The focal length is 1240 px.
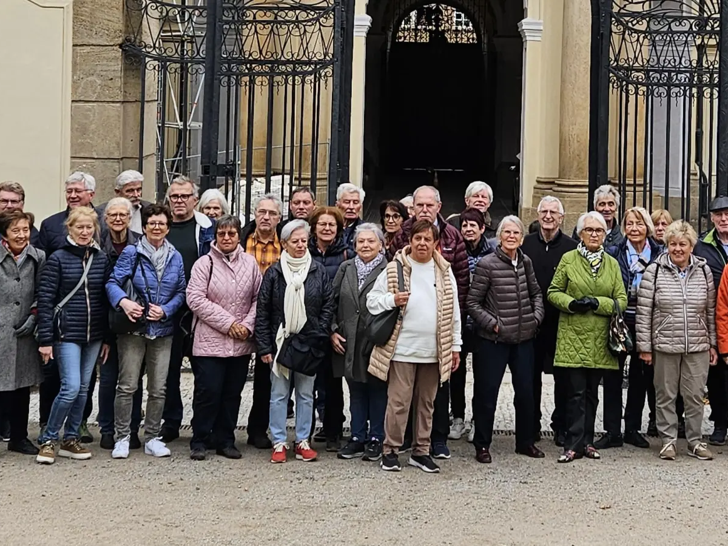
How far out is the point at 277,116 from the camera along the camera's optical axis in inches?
688

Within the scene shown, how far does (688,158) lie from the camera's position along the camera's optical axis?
9460 mm

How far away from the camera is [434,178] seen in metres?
24.8

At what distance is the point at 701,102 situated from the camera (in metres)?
9.75

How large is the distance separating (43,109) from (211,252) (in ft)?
10.2

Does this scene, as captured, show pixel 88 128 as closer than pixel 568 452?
No

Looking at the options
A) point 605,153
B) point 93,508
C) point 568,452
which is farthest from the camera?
point 605,153

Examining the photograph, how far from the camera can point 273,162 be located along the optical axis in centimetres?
1764

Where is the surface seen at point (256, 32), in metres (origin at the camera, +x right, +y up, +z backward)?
(-0.81, 1.81, -9.36)

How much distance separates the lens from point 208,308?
7017 mm

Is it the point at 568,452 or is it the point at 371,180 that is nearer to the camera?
the point at 568,452

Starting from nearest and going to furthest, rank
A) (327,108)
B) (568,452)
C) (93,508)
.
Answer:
1. (93,508)
2. (568,452)
3. (327,108)

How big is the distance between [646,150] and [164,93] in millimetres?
3763

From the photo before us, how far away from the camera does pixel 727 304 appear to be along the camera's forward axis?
24.0ft

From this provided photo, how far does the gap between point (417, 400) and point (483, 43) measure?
22818 millimetres

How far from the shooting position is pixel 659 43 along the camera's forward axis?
48.6 feet

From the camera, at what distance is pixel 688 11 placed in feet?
47.9

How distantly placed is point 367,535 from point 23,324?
246cm

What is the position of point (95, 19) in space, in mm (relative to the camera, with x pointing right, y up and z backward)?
(-2048, 1932, -9486)

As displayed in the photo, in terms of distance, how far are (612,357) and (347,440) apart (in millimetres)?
1672

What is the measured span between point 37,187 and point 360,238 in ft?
11.7

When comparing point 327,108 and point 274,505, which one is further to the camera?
point 327,108

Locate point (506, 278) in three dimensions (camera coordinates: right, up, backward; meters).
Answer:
(0.82, -0.03, -7.14)
